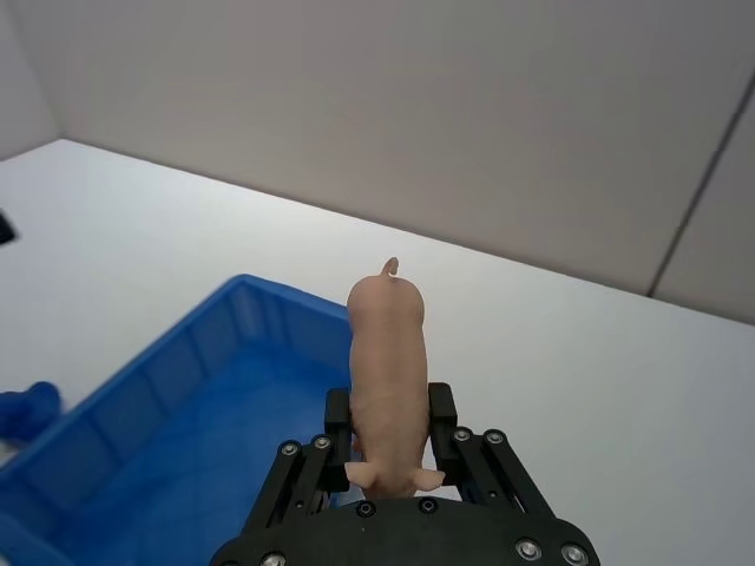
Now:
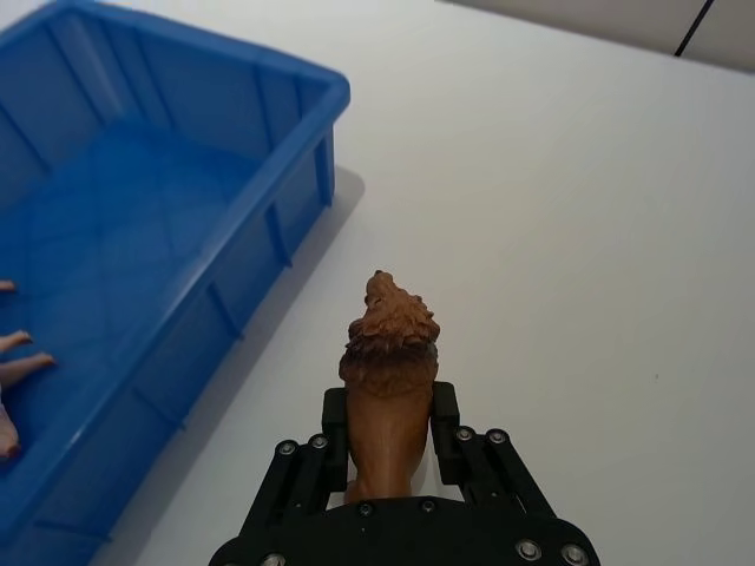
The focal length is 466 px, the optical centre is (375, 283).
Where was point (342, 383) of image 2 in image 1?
hidden
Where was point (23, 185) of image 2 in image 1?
[193, 389]
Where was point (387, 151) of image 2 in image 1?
[435, 369]
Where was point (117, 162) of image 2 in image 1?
[251, 372]
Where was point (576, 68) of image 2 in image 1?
[573, 304]
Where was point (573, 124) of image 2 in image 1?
[571, 349]
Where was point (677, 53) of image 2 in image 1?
[649, 294]
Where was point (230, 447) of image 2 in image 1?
out of view
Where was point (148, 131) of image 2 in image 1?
[271, 350]
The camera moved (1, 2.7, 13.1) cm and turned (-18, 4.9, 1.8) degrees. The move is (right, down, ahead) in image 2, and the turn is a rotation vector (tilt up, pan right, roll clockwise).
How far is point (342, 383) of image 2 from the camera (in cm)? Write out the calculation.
Match in image 1: hidden, so can't triangulate
Estimated depth: about 21.5 cm
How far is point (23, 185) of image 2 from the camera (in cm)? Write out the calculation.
Match in image 1: (193, 389)
Lens distortion: small
With the camera's turn undone = (193, 389) rotated by (18, -4.9, -1.8) degrees = (151, 248)
Parallax in x = 151 - 23 = 128 px
Pixels from centre = 151 - 375 = -224 px
Depth = (focal length * move right - pixels from centre * move ahead) / parallax = (466 * 1 - (-224) * 13.1) / 128 = (466 - (-2934.4)) / 128 = 3400.4 / 128 = 26.6 cm
